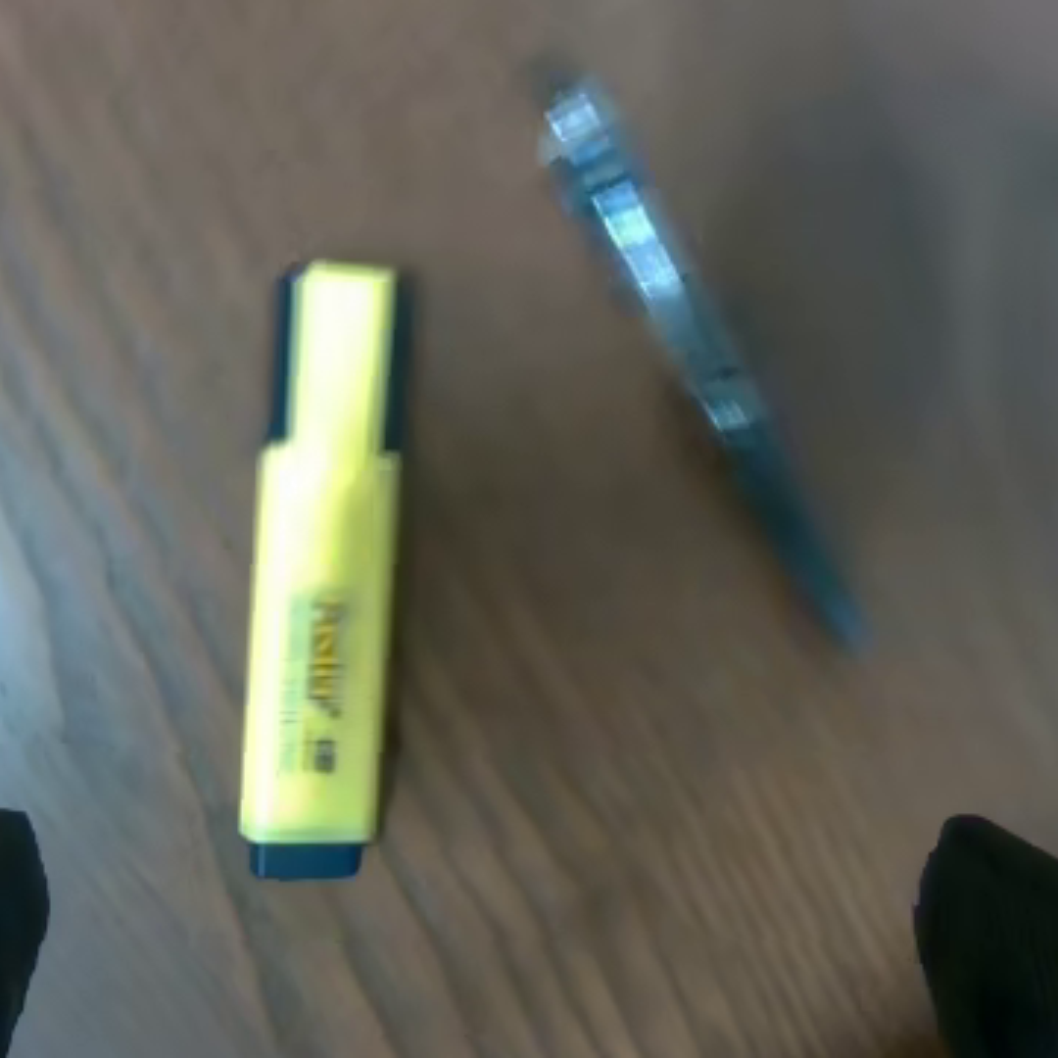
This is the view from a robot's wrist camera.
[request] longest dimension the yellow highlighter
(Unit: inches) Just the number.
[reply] 4.6
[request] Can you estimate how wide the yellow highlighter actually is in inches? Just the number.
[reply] 1.0
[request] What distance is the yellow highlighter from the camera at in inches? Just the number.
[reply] 7.0
